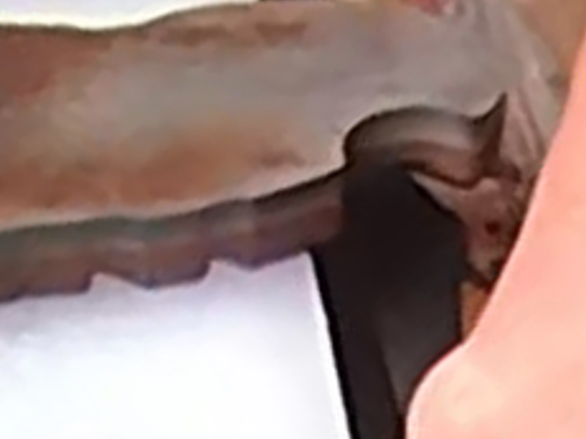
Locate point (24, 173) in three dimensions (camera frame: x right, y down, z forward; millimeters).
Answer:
(-63, -11, 448)

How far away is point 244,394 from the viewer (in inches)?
16.63

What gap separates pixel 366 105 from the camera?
0.475m

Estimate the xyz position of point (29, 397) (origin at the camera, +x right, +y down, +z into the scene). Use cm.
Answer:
(-5.8, 3.9, 42.0)

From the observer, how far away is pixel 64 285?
44.3 cm

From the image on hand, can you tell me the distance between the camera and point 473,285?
532 millimetres

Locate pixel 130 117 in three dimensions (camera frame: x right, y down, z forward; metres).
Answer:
(-0.039, -0.025, 0.470)

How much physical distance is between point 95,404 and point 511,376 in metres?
0.125

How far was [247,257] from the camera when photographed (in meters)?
0.454

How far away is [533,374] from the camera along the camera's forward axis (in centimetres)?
32.3

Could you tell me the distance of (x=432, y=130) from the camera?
1.568ft

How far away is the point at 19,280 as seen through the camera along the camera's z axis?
438 millimetres

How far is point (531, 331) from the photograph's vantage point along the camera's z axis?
0.329 metres

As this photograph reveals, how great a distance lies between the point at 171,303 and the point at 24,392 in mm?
45
